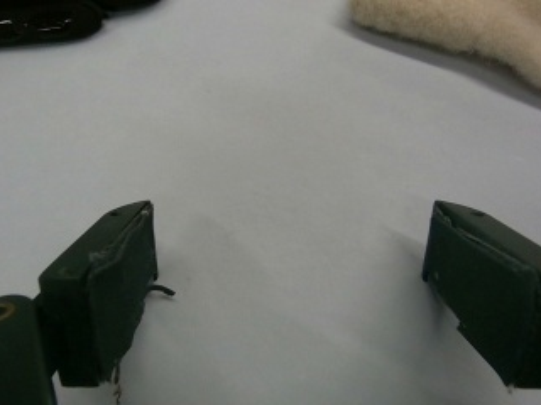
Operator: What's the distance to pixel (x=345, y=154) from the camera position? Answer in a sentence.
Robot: Looking through the camera, pixel (x=345, y=154) is about 12.9 cm away.
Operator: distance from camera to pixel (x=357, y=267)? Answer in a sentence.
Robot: The camera is separated from pixel (x=357, y=267) by 11.0 cm.
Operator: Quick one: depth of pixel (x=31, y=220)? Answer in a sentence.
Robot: The range from the camera to pixel (x=31, y=220) is 11.4 cm.
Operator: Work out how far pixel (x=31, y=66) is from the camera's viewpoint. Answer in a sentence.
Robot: Measured from the camera, pixel (x=31, y=66) is 14.7 cm away.
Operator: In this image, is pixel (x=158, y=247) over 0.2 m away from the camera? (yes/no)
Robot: no
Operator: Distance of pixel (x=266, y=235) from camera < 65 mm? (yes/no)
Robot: no
